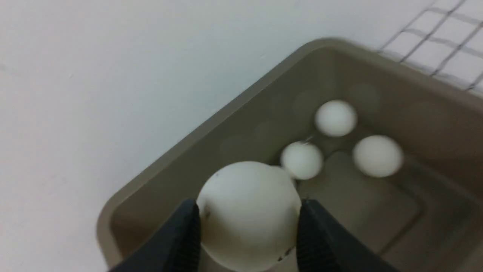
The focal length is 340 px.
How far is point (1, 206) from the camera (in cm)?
24.5
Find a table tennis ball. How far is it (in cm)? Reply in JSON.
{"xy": [378, 154], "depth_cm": 29.9}
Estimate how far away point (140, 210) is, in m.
0.303
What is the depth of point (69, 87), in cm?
23.2
